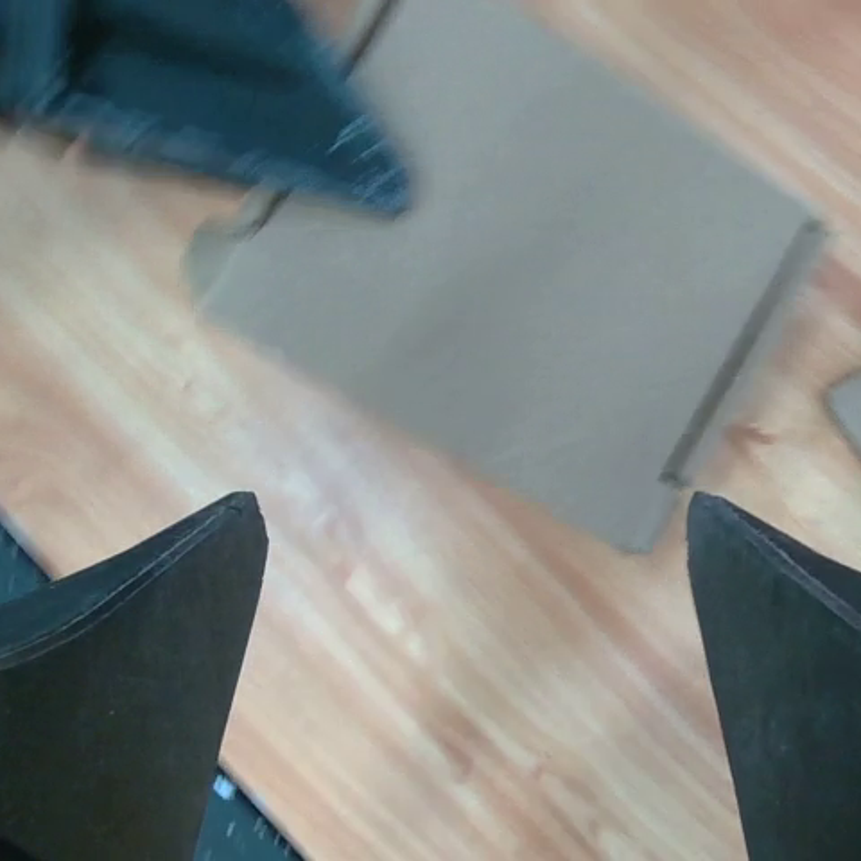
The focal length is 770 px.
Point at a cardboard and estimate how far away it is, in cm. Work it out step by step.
Position in the image: (535, 321)
Edges: (414, 435), (620, 81)
Size in the image = √((620 − 414)² + (435 − 81)²) = 410 px
Actual size ≈ 10.9 cm
Depth = focal length × actual size / size in the image = 770 × 10.9 / 410 = 20.5 cm
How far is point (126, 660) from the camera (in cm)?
9.4
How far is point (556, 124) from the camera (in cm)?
20.2
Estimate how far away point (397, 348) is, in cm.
19.8
